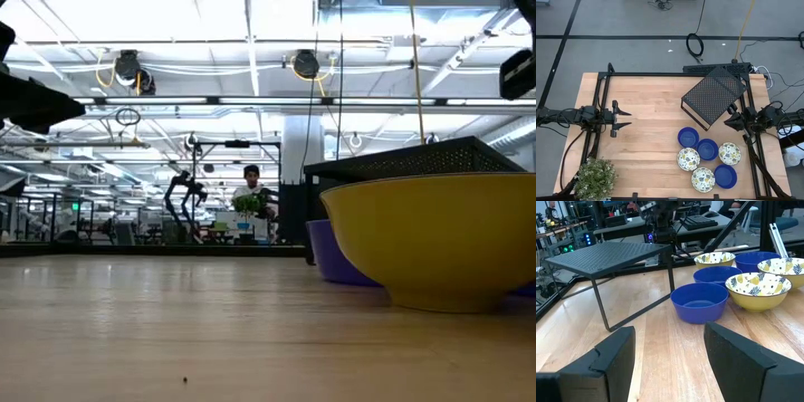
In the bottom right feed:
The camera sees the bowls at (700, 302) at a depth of 46.8 centimetres.
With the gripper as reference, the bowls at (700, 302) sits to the right.
